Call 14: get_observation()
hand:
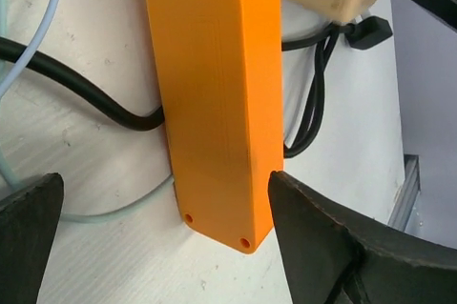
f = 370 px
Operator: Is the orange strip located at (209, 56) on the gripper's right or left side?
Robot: Right.
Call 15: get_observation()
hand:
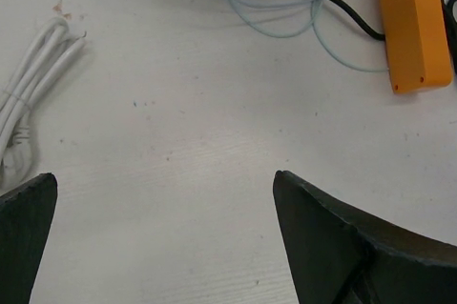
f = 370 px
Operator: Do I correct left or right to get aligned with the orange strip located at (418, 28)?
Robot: Right.
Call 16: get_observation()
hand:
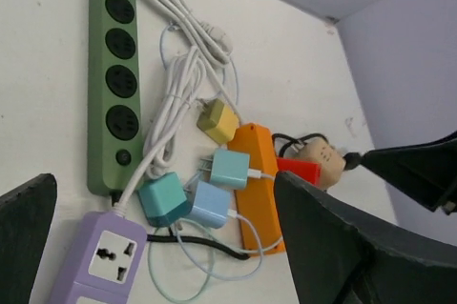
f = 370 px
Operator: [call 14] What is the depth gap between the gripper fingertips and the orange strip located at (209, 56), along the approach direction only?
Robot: 3.9 centimetres.
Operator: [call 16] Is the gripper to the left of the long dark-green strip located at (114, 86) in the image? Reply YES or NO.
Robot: NO.
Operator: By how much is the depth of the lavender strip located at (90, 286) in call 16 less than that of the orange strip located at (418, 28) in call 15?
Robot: 9.3 centimetres.
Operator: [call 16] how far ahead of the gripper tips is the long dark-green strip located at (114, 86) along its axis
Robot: 18.8 centimetres.
